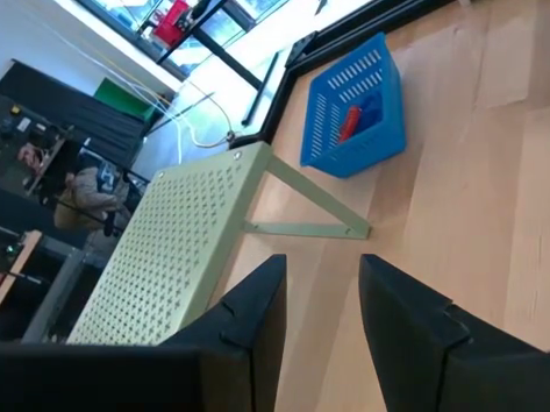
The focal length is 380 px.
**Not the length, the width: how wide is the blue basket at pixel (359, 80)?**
12.0 centimeters

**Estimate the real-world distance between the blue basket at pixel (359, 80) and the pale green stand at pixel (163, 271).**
34.4 centimeters

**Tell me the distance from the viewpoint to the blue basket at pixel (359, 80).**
49.2 centimeters

